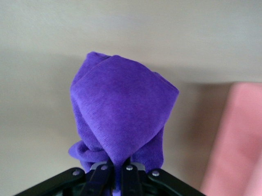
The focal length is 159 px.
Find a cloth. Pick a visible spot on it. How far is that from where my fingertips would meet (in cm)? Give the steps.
Where the fingertips would meet: pixel (121, 155), depth ~ 16.4 cm
Cloth: pixel (122, 119), depth ~ 13.1 cm
Ahead = object depth - fingertip depth = 13.1 - 16.4 = -3.3 cm
Right of the fingertips ~ 0.3 cm
Down from the fingertips ~ -4.3 cm
Distance = sqrt(ahead**2 + right**2 + down**2) = sqrt((-3.3)**2 + 0.3**2 + (-4.3)**2) = 5.4 cm
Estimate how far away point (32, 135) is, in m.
0.275
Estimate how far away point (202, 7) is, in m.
0.221
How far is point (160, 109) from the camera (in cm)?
14.4
